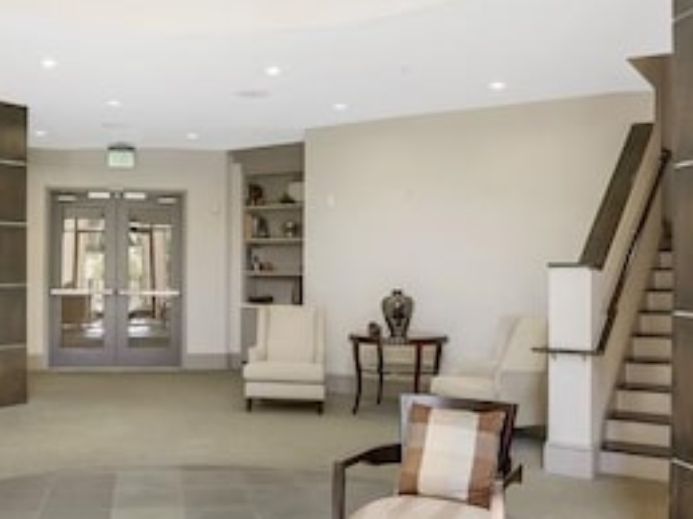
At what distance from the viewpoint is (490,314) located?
7992mm

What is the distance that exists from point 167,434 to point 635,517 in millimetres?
3507

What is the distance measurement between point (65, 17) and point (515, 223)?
469 cm

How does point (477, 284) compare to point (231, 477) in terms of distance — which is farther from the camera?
point (477, 284)

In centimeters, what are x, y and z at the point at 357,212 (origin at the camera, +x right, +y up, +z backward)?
(7, 50, -871)

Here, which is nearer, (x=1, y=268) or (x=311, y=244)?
(x=1, y=268)

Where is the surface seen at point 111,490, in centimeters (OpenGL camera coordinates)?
(-143, -140, -466)

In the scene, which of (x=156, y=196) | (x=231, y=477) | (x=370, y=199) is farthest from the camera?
(x=156, y=196)

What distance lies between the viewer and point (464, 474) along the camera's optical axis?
11.1 ft

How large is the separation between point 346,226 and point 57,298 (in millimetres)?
4118

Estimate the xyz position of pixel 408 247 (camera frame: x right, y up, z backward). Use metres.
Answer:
(0.59, 0.12, -8.42)

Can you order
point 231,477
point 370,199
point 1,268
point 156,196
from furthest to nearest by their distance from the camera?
1. point 156,196
2. point 370,199
3. point 1,268
4. point 231,477

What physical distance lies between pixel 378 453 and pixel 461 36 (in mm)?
3281

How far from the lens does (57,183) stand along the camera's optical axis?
398 inches

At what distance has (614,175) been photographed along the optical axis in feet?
22.7

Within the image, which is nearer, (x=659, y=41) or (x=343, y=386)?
(x=659, y=41)

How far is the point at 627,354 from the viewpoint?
6.25 m

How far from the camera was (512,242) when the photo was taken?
7929mm

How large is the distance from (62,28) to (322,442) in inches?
141

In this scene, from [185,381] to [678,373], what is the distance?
6.85 metres

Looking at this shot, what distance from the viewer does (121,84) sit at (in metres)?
6.53

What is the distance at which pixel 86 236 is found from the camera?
33.7 ft

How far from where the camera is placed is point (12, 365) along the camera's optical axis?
7.36 meters
